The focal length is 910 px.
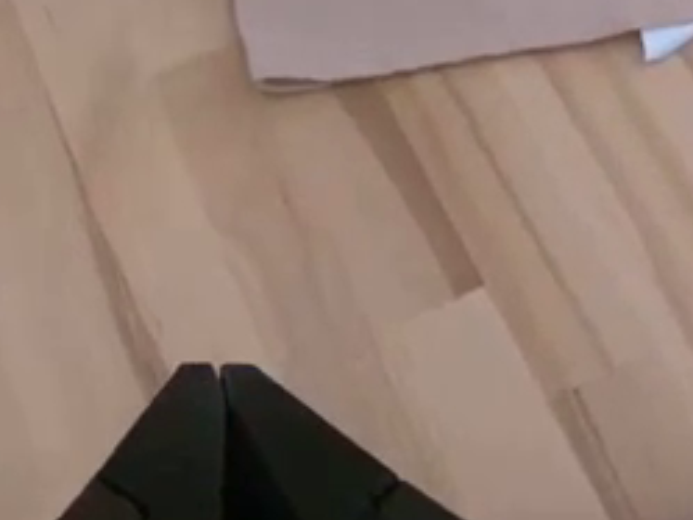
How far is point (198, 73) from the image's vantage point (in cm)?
41.6

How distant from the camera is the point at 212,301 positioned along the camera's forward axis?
392 millimetres

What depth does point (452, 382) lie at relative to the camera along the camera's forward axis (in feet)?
1.265

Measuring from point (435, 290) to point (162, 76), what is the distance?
15.8 centimetres

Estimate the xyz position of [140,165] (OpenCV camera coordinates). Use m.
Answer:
(-0.094, -0.044, 0.405)

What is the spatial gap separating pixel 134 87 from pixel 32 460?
17.7 centimetres

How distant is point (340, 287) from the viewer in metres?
0.394

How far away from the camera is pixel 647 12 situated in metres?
0.418

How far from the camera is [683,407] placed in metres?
0.385

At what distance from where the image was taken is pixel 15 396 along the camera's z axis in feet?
1.246

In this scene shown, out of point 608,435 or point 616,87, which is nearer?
point 608,435

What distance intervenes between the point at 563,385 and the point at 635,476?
0.042 m

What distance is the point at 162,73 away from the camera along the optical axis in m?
0.416

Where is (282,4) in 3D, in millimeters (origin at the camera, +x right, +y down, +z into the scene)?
(-30, -119, 419)

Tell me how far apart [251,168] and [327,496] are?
13.38 inches

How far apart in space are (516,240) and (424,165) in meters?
0.049

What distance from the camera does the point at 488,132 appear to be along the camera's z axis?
0.410 meters

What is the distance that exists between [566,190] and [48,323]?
22.9cm

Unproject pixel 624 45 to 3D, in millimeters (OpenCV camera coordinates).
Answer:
(115, -92, 419)
